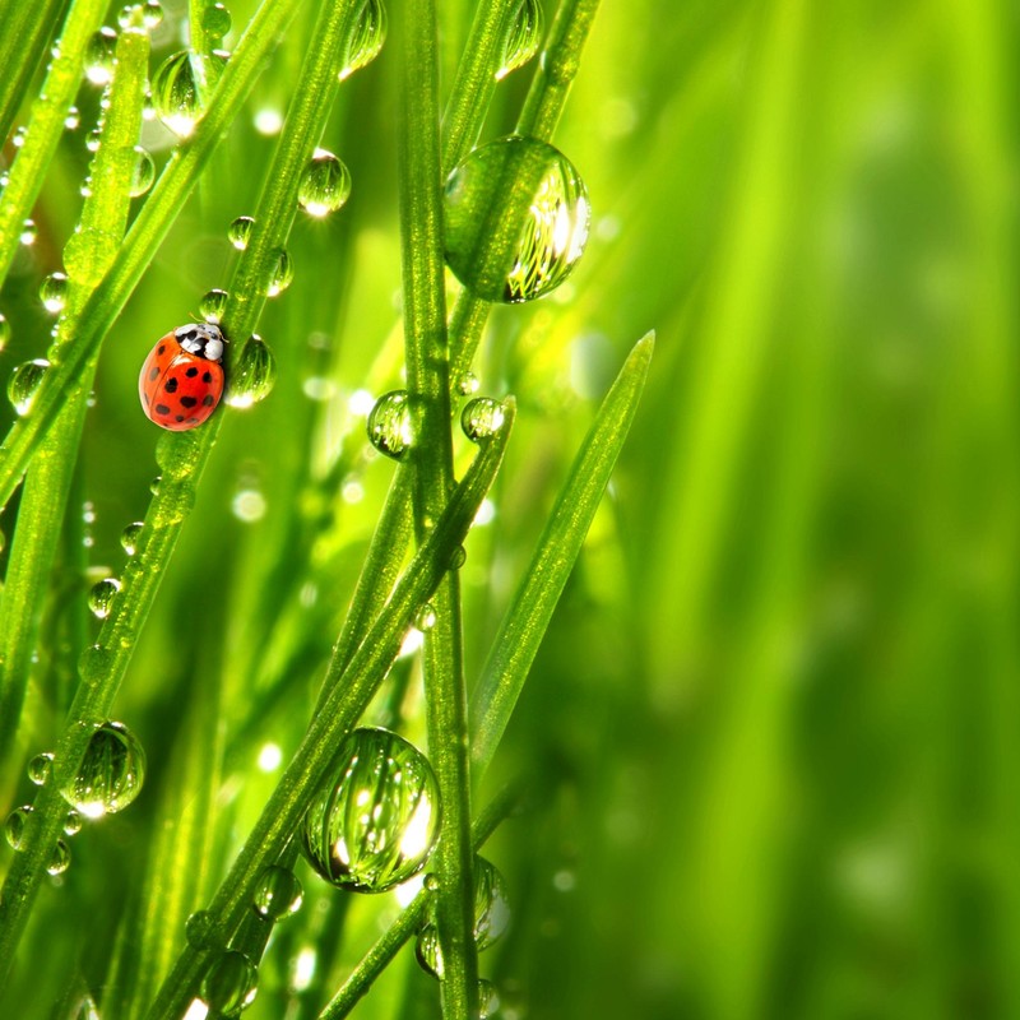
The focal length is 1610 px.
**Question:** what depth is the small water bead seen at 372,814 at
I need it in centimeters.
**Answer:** 8.2 centimeters

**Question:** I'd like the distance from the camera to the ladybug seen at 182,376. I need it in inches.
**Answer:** 3.8 inches

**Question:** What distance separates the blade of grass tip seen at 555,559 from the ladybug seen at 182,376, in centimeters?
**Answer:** 2.6 centimeters

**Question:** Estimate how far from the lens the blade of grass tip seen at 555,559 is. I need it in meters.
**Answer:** 0.087 meters

